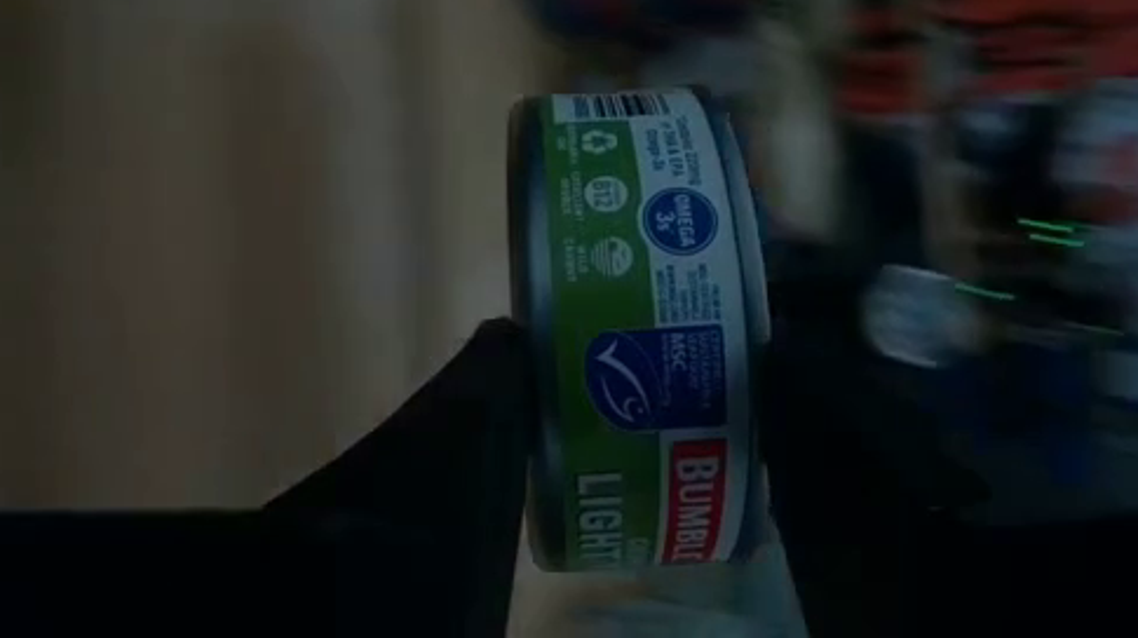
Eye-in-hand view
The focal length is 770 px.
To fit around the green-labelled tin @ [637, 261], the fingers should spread 1.2 inches.
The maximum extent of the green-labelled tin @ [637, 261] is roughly 2.6 inches.
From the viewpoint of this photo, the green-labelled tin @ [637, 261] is 3.8 inches away.
